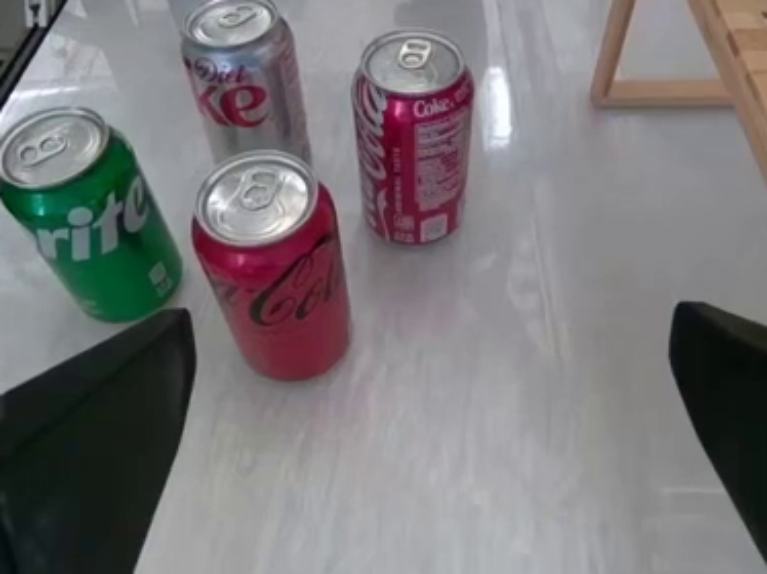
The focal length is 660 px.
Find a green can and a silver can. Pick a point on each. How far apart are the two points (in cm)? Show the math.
Green can: pixel (72, 185), depth: about 30.8 cm
Silver can: pixel (240, 58), depth: about 36.5 cm
Gap in the image plane: about 10.0 cm
Depth gap = 36.5 - 30.8 = 5.7 cm
Distance = sqrt(gap in the image plane^2 + depth gap^2) = sqrt(10.0^2 + 5.7^2) = 11.5 cm
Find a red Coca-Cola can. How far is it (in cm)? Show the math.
Location: (267, 251)
Edges: (208, 276), (342, 256)
Size in pixels = sqrt((342 - 208)^2 + (276 - 256)^2) = 135 px
Physical size: about 6.1 cm
Depth = focal length * physical size / size in pixels = 660 * 6.1 / 135 = 29.8 cm
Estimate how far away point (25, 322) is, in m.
0.405
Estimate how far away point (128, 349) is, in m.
0.088
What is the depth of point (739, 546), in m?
0.304
